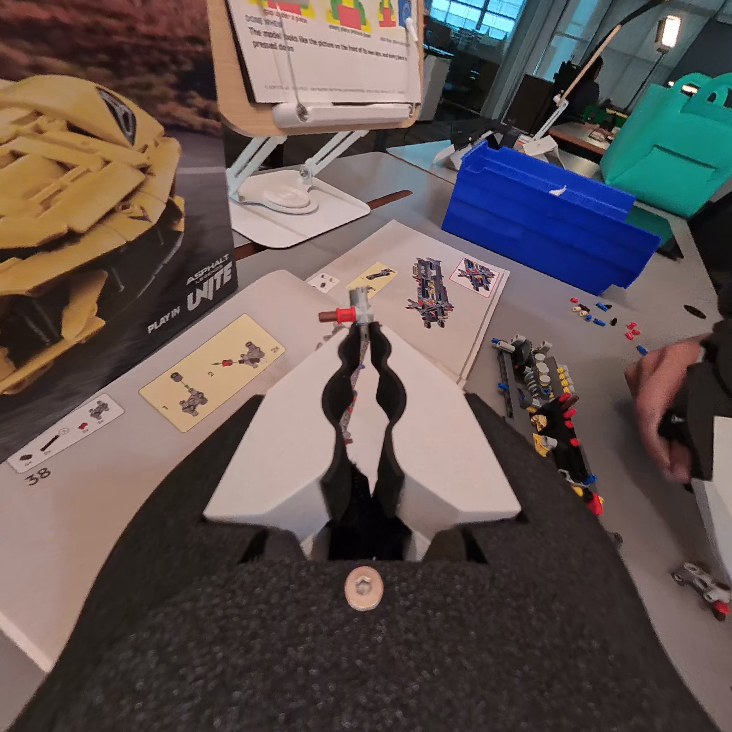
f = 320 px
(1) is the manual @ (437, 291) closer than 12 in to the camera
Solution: No
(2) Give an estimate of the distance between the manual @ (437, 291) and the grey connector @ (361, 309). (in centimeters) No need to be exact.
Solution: Approx. 27 cm
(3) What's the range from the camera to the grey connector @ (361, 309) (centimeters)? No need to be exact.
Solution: Approx. 14 cm
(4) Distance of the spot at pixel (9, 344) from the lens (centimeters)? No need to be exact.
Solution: Approx. 15 cm
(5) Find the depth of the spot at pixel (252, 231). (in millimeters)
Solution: Approx. 381 mm
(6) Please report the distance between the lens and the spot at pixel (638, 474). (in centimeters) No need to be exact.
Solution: Approx. 27 cm
